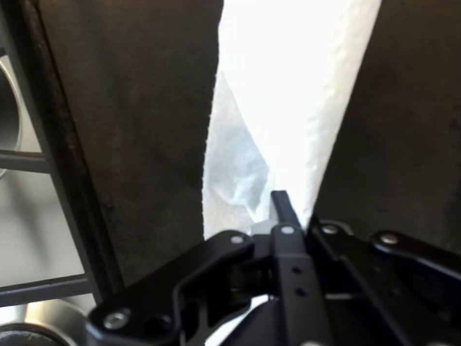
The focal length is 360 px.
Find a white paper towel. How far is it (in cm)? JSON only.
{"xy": [292, 42], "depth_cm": 13.4}
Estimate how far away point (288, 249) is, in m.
0.114
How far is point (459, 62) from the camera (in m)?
0.160
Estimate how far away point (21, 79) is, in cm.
14.4
